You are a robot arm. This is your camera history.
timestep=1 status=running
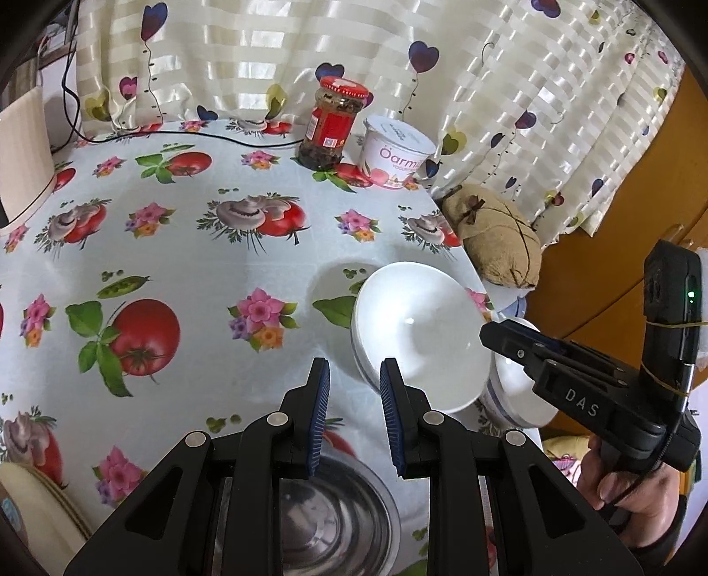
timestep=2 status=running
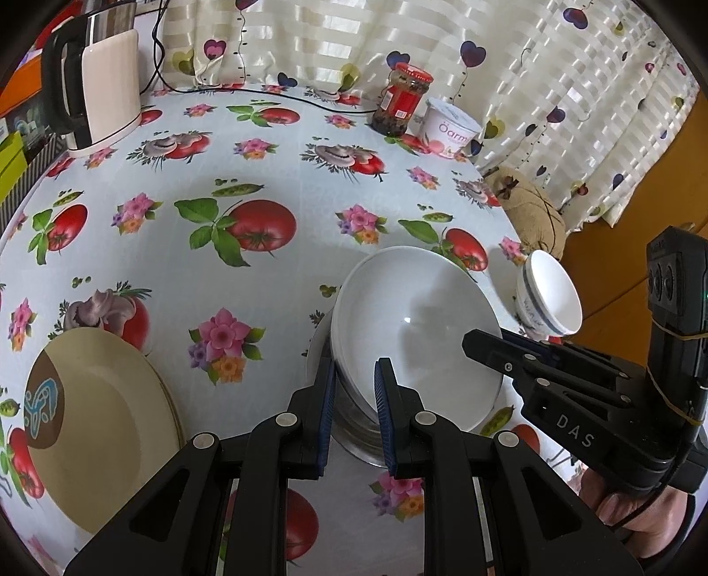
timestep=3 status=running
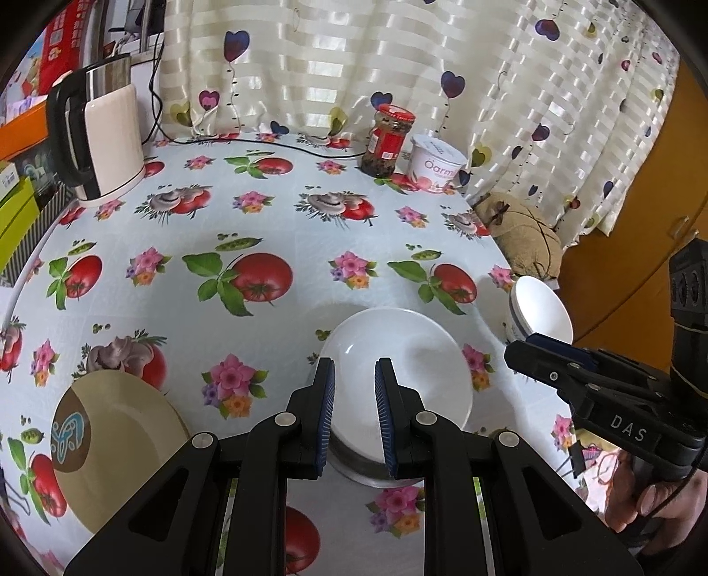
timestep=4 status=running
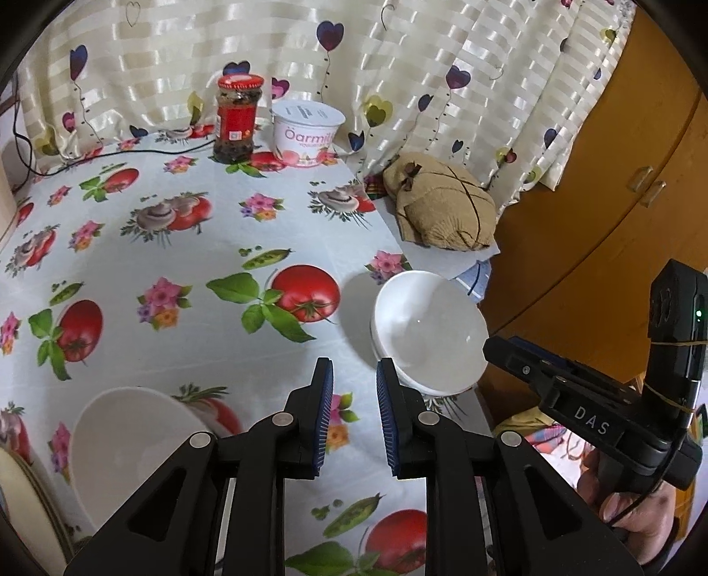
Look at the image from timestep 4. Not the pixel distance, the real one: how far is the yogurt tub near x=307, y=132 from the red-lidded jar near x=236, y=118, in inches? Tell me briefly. 4.1 inches
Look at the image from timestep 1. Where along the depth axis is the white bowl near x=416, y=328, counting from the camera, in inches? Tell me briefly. Somewhere near 7.6 inches.
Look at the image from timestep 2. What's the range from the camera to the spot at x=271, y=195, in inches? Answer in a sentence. It's roughly 10.4 inches from the lens.
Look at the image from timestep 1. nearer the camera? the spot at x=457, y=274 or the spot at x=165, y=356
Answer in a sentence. The spot at x=165, y=356 is closer to the camera.
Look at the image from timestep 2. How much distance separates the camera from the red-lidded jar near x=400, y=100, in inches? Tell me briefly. Estimated at 13.8 inches.
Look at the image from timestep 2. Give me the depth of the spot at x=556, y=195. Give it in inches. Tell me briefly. Close to 27.2 inches.
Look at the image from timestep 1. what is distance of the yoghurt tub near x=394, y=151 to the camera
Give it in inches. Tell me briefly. Depth: 13.2 inches.
